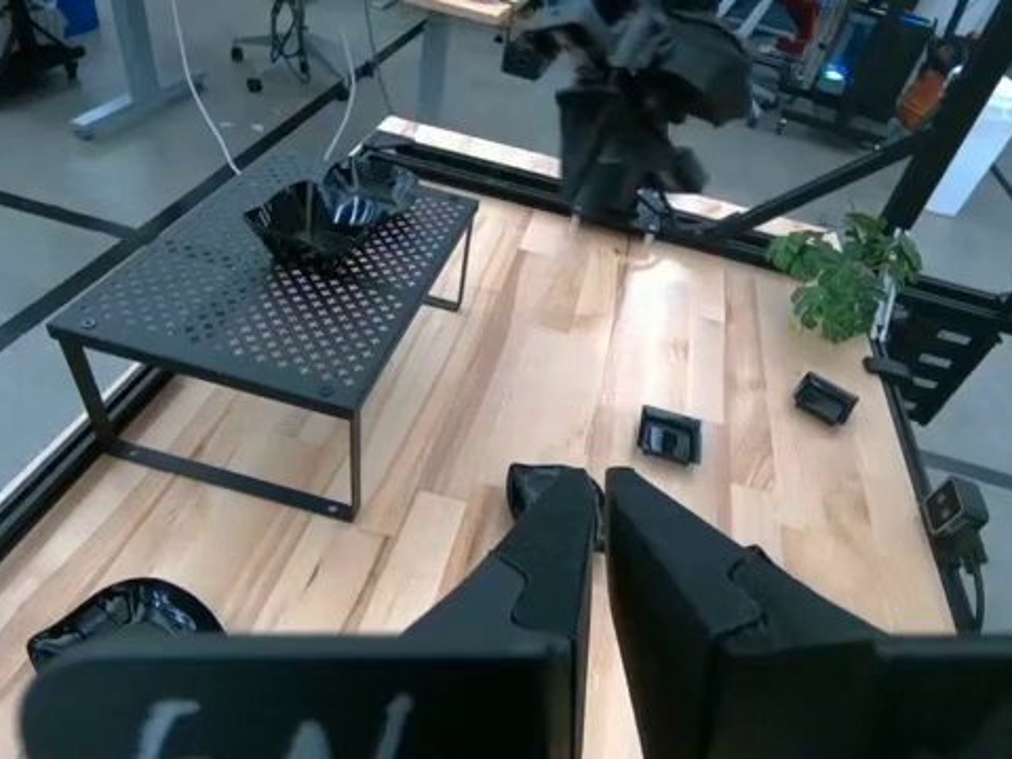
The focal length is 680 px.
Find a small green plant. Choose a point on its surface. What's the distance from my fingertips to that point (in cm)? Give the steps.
Where the fingertips would meet: at (602, 505), depth: about 11.0 cm
Small green plant: at (844, 270), depth: about 81.1 cm
Ahead = object depth - fingertip depth = 81.1 - 11.0 = 70.1 cm
Right of the fingertips: about 35.5 cm
Down from the fingertips: about -15.6 cm
Straight-line distance = sqrt(ahead^2 + right^2 + down^2) = sqrt(70.1^2 + 35.5^2 + (-15.6)^2) = 80.1 cm
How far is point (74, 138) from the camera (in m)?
2.446
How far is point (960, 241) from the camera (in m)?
3.142
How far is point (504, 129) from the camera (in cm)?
307.3
